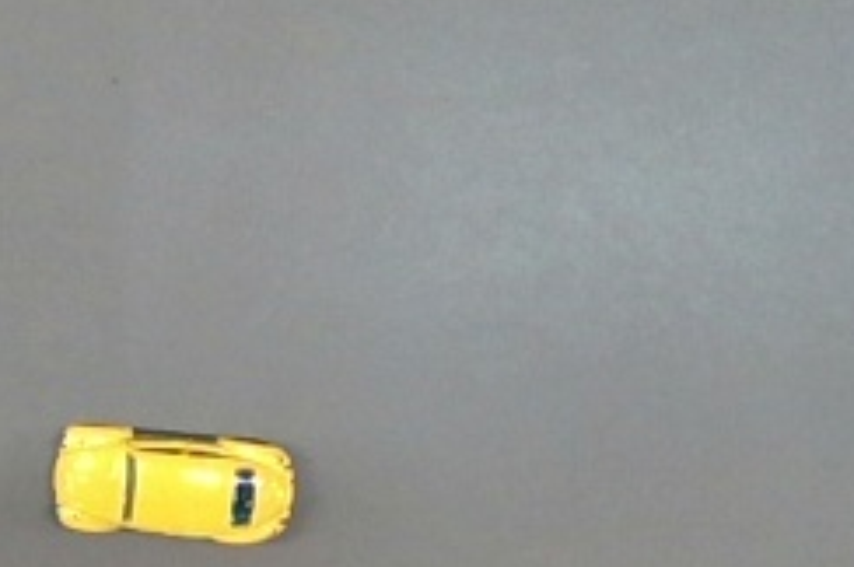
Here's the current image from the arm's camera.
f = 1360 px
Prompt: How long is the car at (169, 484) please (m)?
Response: 0.105 m.

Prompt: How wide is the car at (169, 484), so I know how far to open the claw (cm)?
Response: 4.4 cm.

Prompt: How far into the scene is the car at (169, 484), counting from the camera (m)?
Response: 0.584 m.

